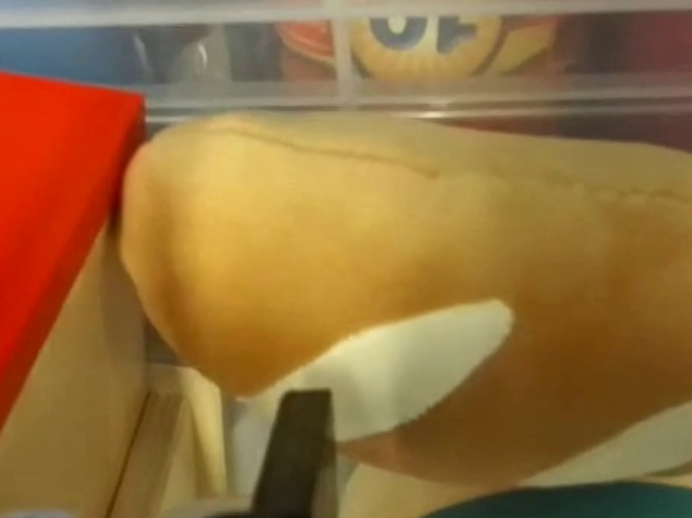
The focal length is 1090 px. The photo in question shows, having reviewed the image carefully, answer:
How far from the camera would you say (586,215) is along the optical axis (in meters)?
0.161

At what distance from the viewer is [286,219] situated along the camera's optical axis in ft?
0.551

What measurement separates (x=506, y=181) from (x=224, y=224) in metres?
0.044

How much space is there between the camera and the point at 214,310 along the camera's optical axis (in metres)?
0.172

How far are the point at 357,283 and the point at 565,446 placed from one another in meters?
0.043

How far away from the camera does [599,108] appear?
8.10 inches

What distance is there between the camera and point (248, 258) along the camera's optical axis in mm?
169

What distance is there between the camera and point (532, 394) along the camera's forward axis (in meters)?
0.168

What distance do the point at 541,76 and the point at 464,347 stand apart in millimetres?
63

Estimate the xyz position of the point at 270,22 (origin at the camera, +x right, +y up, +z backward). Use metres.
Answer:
(-0.013, 0.043, -0.201)

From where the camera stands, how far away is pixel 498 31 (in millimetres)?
197

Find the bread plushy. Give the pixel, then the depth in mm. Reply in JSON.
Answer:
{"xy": [525, 271], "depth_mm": 162}

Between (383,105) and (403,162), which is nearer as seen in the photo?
(403,162)

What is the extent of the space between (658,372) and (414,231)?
4.3 centimetres

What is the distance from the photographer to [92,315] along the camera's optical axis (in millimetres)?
180

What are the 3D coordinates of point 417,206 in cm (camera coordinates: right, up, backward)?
(1.1, 0.8, -16.4)

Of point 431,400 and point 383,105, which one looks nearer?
point 431,400

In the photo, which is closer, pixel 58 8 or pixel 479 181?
pixel 479 181
